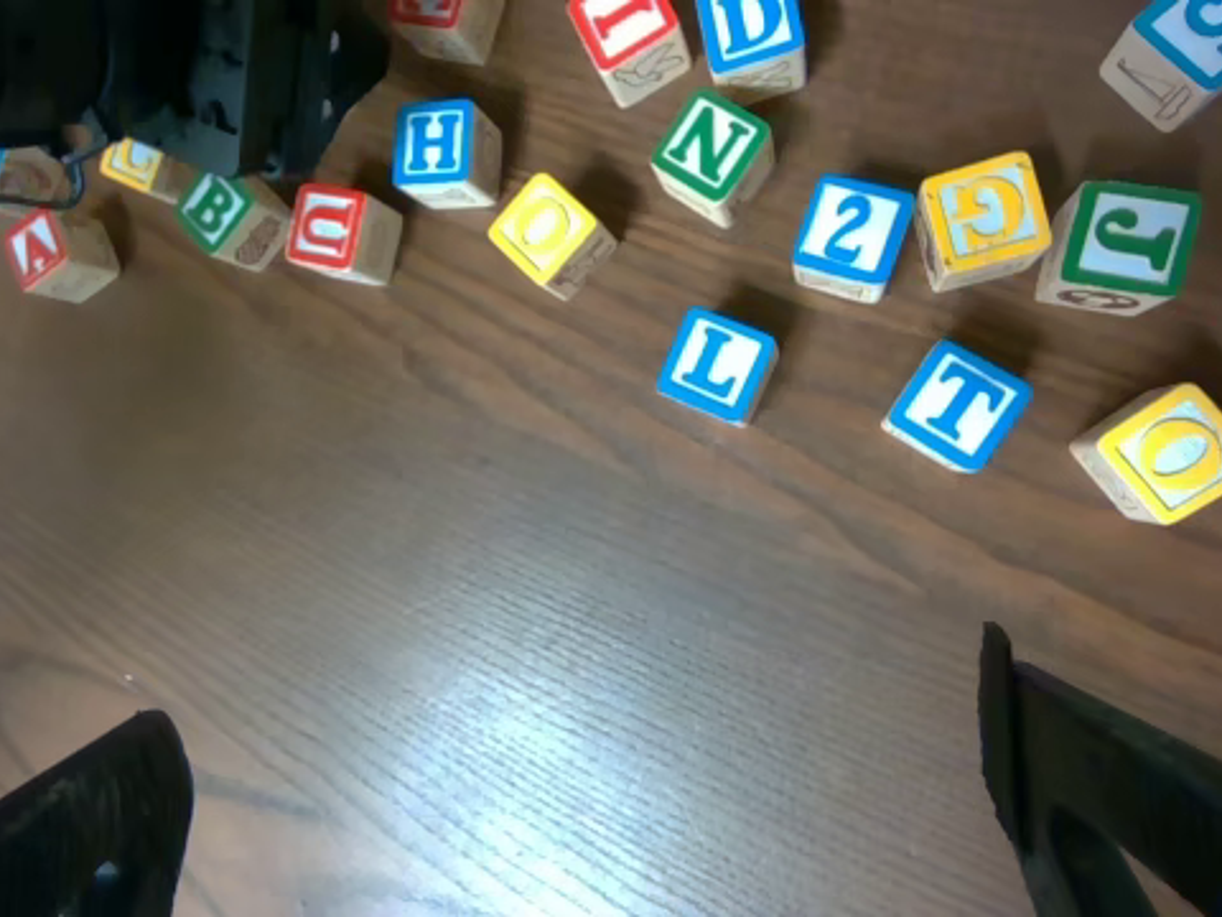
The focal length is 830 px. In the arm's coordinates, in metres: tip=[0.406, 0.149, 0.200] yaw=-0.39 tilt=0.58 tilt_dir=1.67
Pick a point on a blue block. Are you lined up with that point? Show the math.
Blue block: pixel (721, 360)
Spot straight below the gripper: (732, 594)
Gap right in the picture ≈ 0.000 m
Gap up in the picture ≈ 0.078 m
Picture right, in the arm's axes = (cos(yaw), sin(yaw)) = (cos(-0.39), sin(-0.39)) = (0.925, -0.380)
Picture up, in the arm's axes = (-sin(yaw), cos(yaw)) = (0.380, 0.925)
Move = gap right × picture right + gap up × picture up = 0.000 × (0.925, -0.380) + 0.078 × (0.380, 0.925) = (0.030, 0.072) m
Goal = tip + move = (0.406, 0.149) + (0.030, 0.072) = (0.436, 0.221) m
Length of the move = √(0.030² + 0.072²) = 0.078 m
Lined up (within 0.02 m)? 0.078 ≥ 0.02, so no
